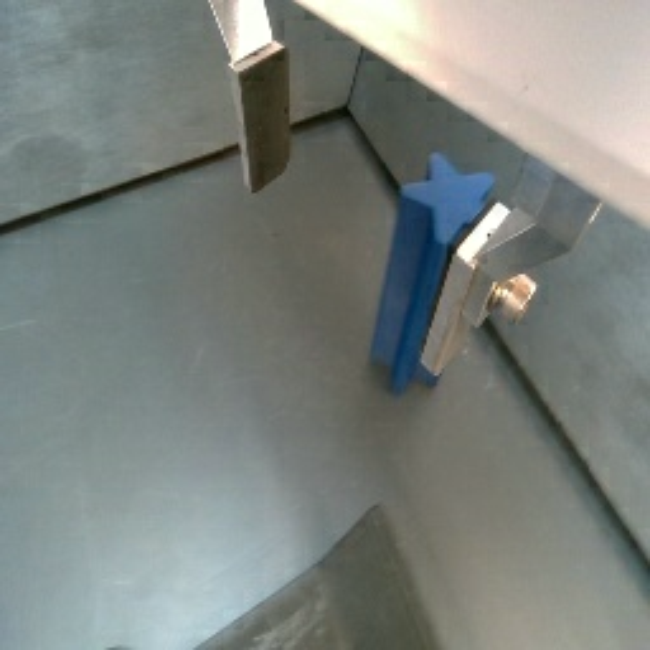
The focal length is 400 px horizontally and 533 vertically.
Give me the depth of pixel (316, 478). Round it.

~22 centimetres

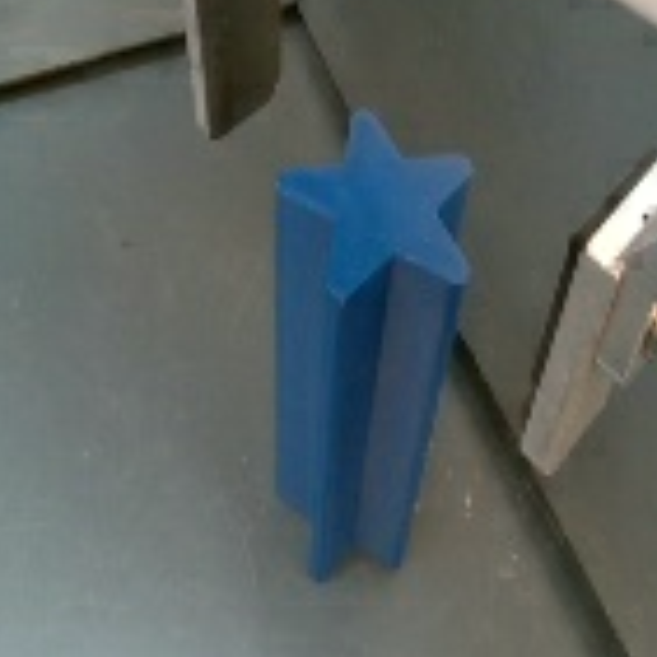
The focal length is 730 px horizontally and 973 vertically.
Give me the depth of pixel (104, 188). Round it.

~30 centimetres

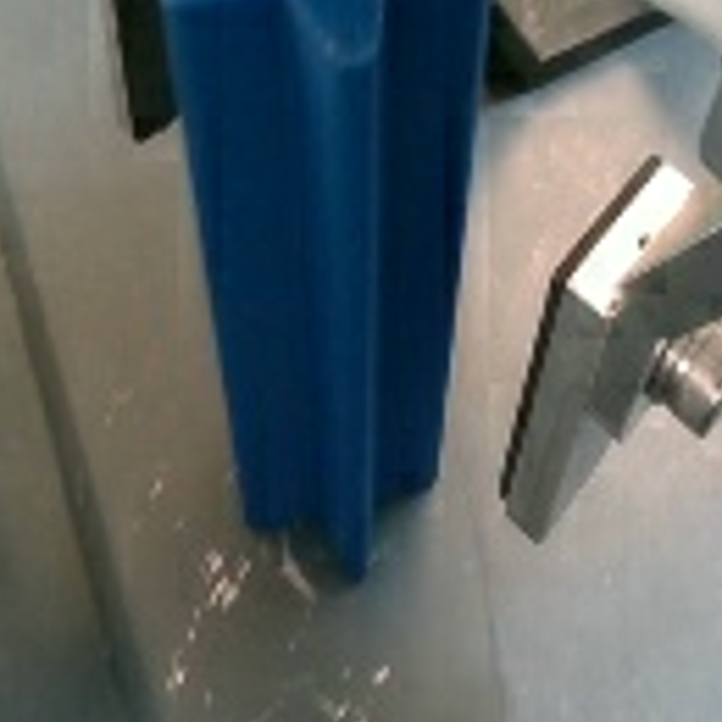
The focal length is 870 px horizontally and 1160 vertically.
Give me the depth of pixel (41, 24). Round it.

~27 centimetres

